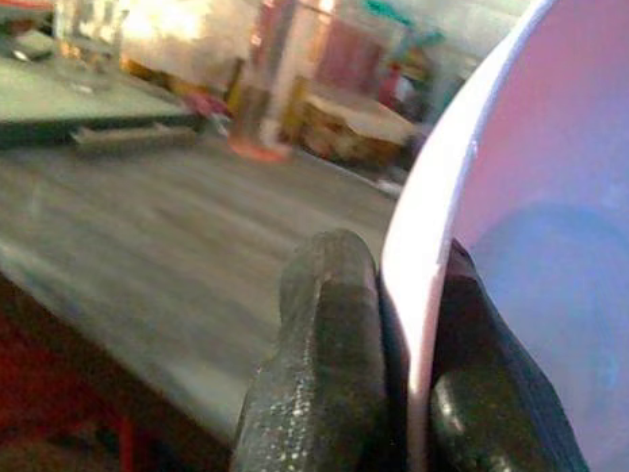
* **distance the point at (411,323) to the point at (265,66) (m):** 0.538
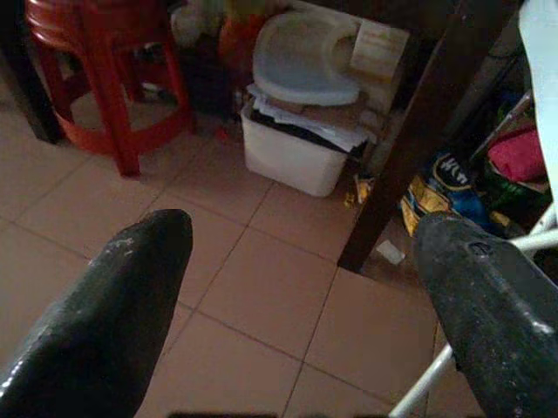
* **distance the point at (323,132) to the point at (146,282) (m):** 0.860
